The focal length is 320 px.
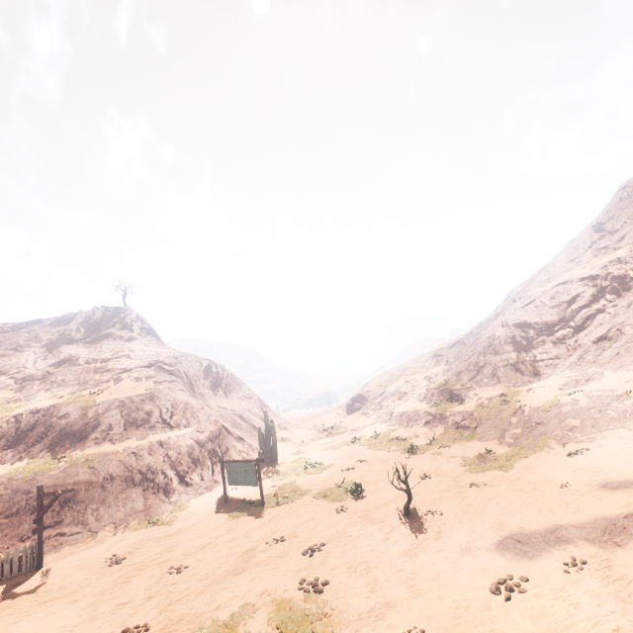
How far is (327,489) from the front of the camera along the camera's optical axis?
51.0 ft

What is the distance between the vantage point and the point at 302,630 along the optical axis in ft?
22.4

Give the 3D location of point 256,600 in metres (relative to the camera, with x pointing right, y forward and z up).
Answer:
(-1.58, 8.35, -7.50)

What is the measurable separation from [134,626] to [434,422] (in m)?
21.7

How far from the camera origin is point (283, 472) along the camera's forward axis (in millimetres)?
21047

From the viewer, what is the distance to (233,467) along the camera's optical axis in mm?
17031

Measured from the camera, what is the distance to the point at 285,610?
7.75 m

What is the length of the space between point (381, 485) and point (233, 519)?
7.10m

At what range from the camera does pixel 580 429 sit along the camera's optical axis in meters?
14.4

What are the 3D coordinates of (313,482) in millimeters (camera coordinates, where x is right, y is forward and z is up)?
(-198, 18094, -9471)

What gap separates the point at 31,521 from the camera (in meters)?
14.4

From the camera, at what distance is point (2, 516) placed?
14289 mm

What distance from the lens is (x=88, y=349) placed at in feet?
118

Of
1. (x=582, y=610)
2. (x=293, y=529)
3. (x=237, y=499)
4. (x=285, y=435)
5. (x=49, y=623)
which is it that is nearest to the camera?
(x=582, y=610)

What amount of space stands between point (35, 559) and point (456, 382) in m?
29.8

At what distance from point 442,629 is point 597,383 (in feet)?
53.6

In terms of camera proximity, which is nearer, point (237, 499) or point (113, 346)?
point (237, 499)

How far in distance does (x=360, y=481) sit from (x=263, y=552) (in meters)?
7.14

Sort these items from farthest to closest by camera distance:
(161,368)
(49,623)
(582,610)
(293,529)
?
(161,368) → (293,529) → (49,623) → (582,610)

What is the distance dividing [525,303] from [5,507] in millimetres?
37870

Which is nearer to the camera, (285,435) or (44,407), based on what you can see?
(44,407)

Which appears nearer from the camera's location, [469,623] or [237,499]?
[469,623]

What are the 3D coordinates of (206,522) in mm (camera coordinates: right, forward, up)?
(-5137, 14742, -9605)
